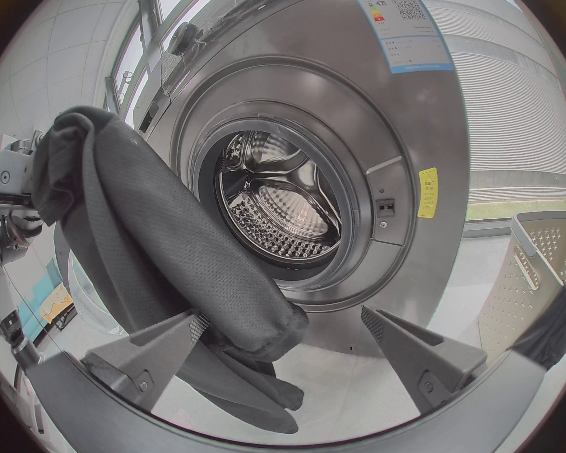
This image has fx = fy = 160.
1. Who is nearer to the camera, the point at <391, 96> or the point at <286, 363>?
point at <391, 96>
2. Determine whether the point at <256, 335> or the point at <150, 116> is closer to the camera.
point at <256, 335>
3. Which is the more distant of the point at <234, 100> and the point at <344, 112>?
point at <234, 100>
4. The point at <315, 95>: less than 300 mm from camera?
Yes.
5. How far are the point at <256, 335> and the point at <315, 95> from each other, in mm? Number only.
218
